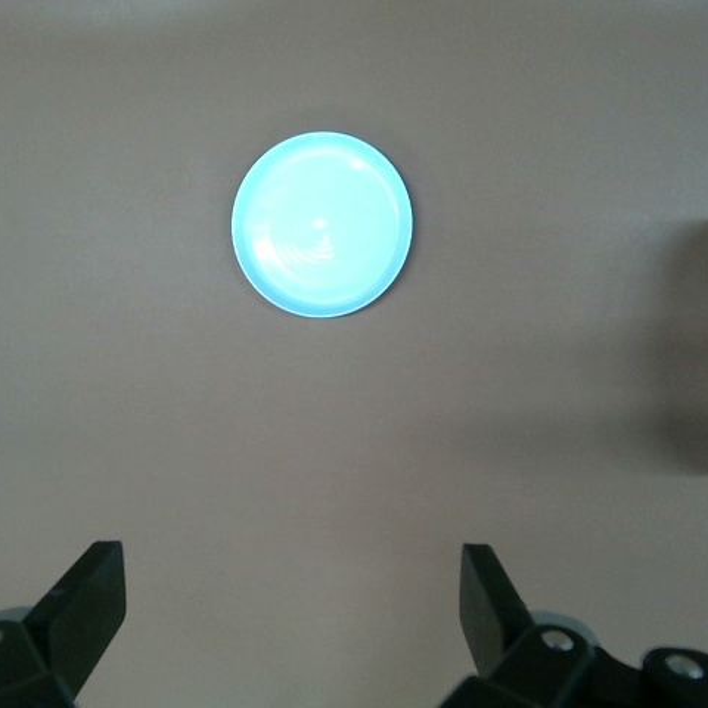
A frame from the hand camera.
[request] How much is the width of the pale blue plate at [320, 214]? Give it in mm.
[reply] Around 185 mm
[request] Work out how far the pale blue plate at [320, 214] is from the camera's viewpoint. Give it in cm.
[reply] Around 59.0 cm
